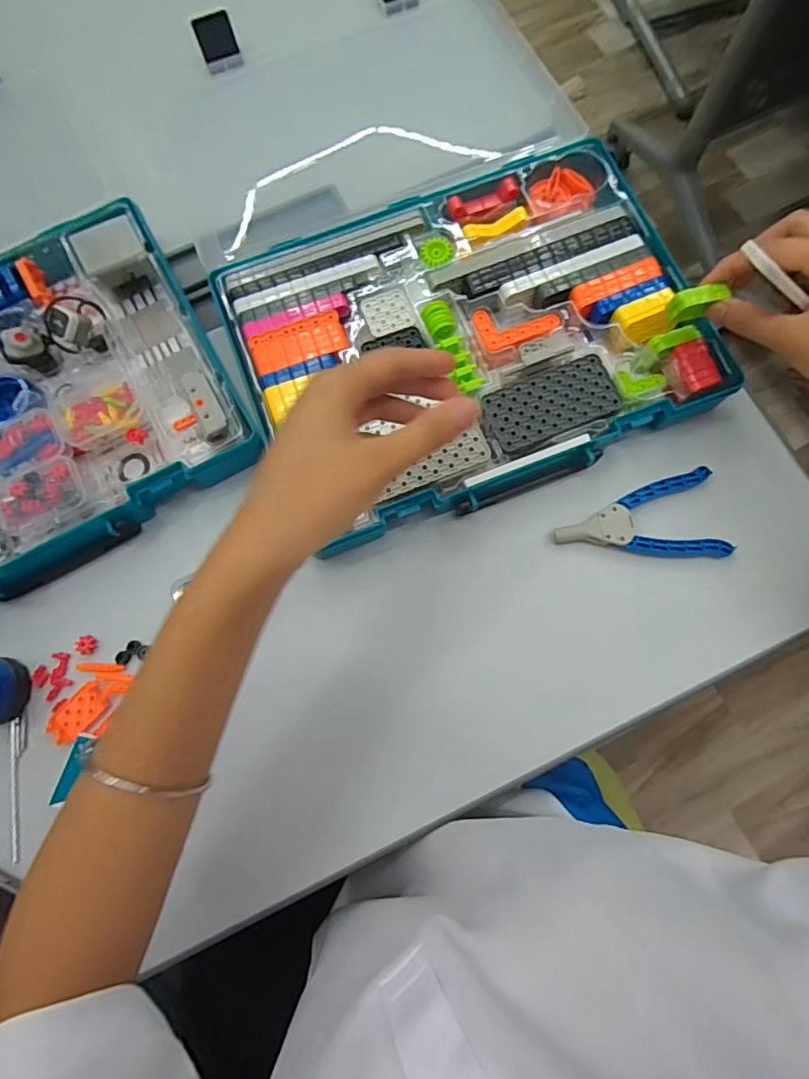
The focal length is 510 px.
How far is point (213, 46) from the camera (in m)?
0.49
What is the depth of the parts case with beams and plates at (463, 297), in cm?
41.4
